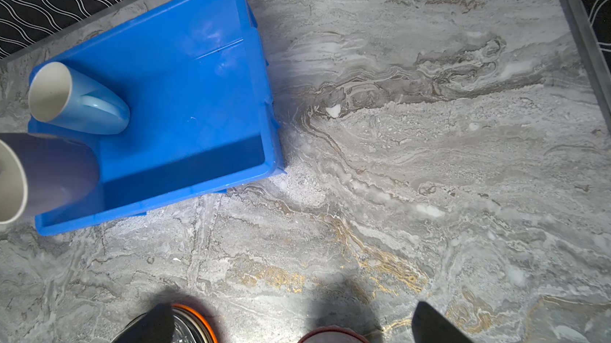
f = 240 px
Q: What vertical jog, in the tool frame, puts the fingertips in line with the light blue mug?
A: up 24 millimetres
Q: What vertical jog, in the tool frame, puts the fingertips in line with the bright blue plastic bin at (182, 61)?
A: up 65 millimetres
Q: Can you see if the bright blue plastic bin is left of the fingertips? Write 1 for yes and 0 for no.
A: 1
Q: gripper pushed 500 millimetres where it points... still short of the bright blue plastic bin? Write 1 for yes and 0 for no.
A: 0
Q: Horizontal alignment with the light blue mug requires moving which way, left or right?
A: left
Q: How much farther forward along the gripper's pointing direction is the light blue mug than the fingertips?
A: 285 millimetres
